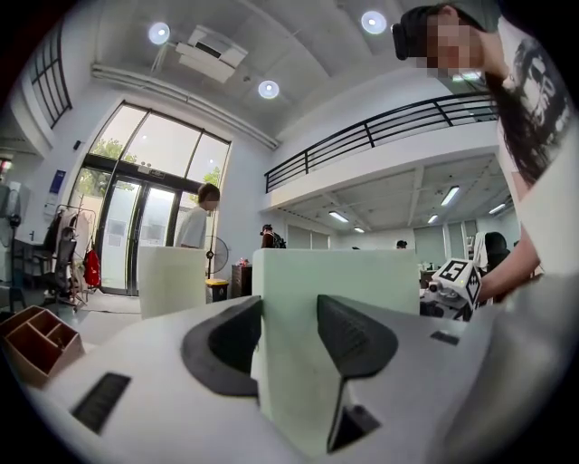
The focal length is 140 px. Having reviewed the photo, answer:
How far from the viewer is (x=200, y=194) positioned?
112.3cm

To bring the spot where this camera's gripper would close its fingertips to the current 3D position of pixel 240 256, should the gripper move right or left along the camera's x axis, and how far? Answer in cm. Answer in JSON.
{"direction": "left", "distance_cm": 124.4}

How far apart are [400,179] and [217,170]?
4459mm

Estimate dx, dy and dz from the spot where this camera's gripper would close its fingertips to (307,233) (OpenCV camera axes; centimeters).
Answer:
(71.5, 10.3, 543.0)

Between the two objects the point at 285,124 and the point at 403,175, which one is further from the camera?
the point at 285,124

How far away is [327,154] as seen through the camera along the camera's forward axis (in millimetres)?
2761

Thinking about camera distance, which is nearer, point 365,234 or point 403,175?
point 403,175

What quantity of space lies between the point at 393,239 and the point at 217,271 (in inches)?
267.11

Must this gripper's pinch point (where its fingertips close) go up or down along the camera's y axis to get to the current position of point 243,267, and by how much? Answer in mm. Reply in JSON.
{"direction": "down", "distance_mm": 693}

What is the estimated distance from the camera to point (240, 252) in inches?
129.16

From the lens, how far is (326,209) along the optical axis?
4227 mm

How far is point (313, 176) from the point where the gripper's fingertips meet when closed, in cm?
285.3

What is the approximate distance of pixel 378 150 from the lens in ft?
5.955

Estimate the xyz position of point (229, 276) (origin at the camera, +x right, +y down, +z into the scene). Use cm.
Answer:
(-141.6, 111.6, 296.1)

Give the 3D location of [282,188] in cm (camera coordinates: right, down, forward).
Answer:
(-16.8, -100.3, 327.8)

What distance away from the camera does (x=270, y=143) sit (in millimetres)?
4119

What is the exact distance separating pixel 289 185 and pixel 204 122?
3.065m

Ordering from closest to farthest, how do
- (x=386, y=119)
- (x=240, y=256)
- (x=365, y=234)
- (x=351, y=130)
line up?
(x=386, y=119)
(x=351, y=130)
(x=240, y=256)
(x=365, y=234)

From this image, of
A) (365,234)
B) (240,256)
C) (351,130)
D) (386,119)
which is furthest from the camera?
(365,234)

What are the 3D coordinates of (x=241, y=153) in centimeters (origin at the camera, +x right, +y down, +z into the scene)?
(-145.4, -228.4, 366.0)

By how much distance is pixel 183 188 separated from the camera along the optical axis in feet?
8.605

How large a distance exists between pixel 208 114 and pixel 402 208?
6336mm

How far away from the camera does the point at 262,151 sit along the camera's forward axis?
427.5cm

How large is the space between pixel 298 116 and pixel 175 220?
428.2 cm

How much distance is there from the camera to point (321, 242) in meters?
6.168

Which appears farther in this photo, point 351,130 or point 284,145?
point 284,145

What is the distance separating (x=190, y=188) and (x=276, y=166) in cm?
242.7
